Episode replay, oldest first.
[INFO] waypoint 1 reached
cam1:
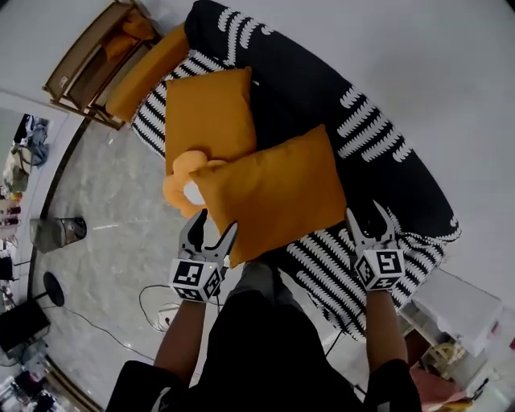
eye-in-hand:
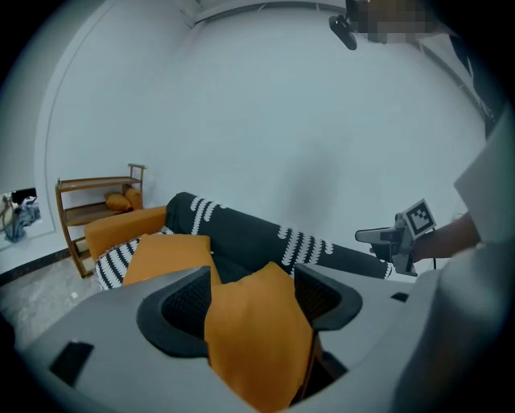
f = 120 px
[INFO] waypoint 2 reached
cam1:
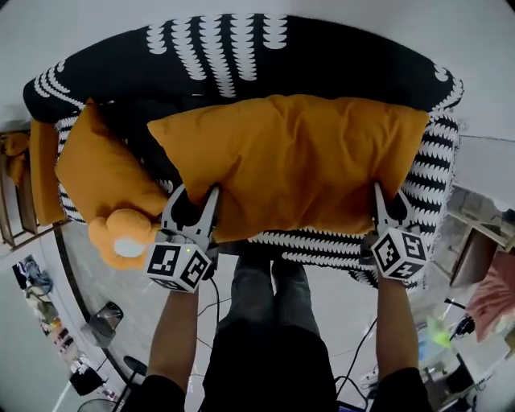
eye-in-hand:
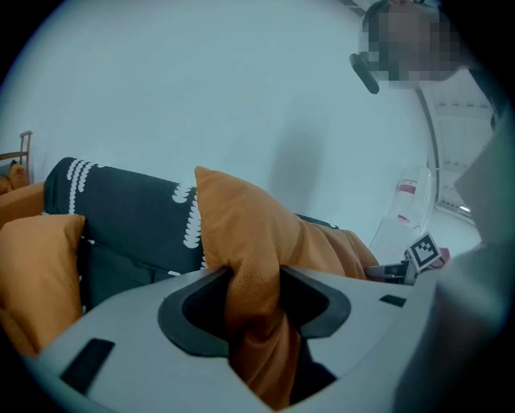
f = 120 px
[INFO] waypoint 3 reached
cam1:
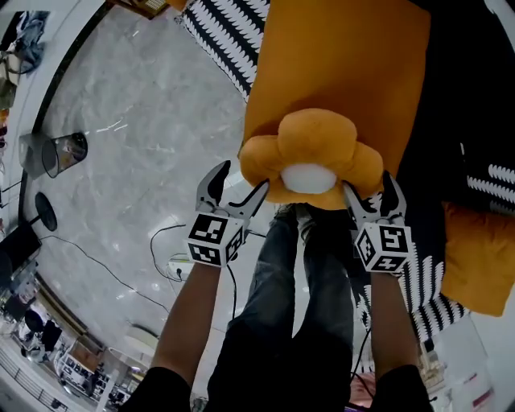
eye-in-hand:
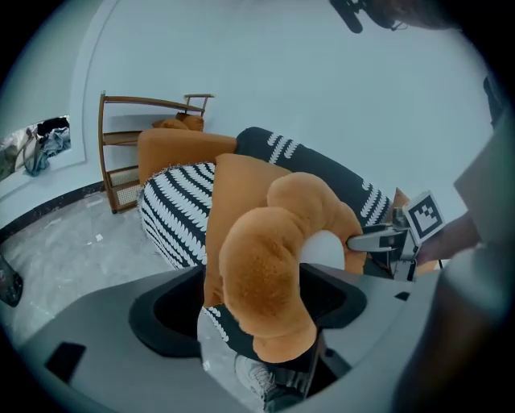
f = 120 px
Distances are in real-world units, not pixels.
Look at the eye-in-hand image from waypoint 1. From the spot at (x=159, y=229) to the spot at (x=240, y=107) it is 91.7 cm.
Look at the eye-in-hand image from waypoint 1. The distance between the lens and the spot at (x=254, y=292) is 30.6 cm.
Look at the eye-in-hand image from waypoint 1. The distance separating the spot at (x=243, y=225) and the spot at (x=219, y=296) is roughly 42.2 cm.
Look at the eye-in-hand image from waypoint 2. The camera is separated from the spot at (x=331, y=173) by 47.0 cm.
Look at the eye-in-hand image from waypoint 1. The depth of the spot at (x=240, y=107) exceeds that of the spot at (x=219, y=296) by 35.0 cm.
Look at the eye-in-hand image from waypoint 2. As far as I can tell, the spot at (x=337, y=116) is 39.3 cm from the camera.
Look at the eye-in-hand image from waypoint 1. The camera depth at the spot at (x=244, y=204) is 69.3 cm.
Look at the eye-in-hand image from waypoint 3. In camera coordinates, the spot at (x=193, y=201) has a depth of 30.0 cm.
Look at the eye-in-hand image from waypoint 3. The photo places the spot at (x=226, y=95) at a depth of 73.8 cm.
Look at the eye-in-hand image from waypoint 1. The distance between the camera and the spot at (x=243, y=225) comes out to 65.6 cm.
